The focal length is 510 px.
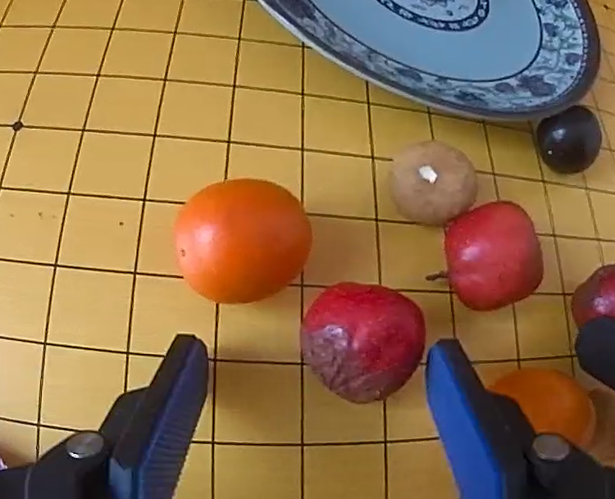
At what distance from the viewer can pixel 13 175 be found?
134 millimetres

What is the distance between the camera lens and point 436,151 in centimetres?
14.1

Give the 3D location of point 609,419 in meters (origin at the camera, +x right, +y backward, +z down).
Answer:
(0.095, -0.131, 0.055)

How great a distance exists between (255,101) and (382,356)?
0.094 meters

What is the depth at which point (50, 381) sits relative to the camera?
11.8 cm

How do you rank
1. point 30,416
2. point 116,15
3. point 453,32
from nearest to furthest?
1. point 30,416
2. point 116,15
3. point 453,32

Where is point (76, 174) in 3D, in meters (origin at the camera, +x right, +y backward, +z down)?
(-0.070, -0.139, -0.022)

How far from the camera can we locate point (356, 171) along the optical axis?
16.0 cm

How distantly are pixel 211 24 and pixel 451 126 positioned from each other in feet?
0.316

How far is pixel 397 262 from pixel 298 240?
0.043 metres

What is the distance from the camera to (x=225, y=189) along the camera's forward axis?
0.389 ft

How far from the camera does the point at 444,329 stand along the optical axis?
0.148 m

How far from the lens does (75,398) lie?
11.8 centimetres

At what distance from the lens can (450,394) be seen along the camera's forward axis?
96 millimetres

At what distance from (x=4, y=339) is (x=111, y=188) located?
55 millimetres

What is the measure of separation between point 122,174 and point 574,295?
152 millimetres

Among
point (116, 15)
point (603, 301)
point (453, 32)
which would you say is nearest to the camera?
point (603, 301)

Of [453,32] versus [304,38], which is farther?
[453,32]

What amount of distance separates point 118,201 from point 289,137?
58 mm

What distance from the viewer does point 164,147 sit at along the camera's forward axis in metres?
0.148

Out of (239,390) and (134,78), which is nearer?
(239,390)

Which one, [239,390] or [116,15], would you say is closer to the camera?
[239,390]

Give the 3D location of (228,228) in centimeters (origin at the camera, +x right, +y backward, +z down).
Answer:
(-1.8, -11.4, -0.5)
